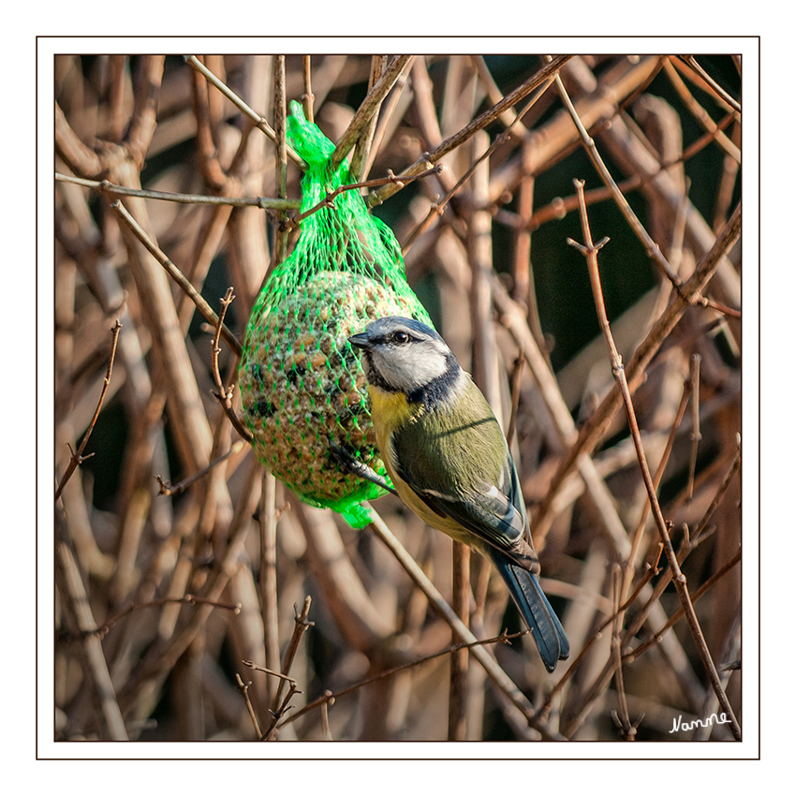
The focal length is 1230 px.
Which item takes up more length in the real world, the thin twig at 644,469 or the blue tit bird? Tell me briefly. bigger is the thin twig
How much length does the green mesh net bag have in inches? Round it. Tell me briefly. Probably 5 in.
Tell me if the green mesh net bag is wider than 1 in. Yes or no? Yes
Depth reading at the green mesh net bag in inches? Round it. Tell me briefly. Approximately 14 in.
